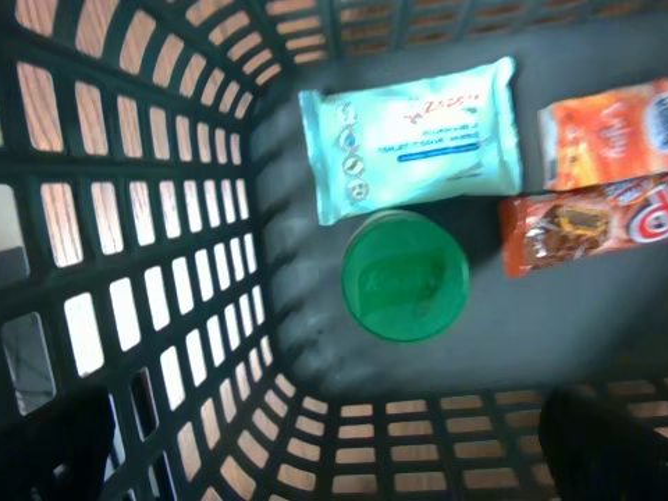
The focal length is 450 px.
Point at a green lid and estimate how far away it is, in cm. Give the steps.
Location: (407, 273)
Edge pixels: (405, 212), (405, 341)
Size in pixels = 341 - 212 = 129 px
Real size ≈ 6.7 cm
Distance from the camera = focal length * real size / size in pixels = 450 * 6.7 / 129 = 23.4 cm
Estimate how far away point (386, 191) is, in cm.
28.7
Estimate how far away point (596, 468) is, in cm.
7.9
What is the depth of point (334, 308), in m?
0.325
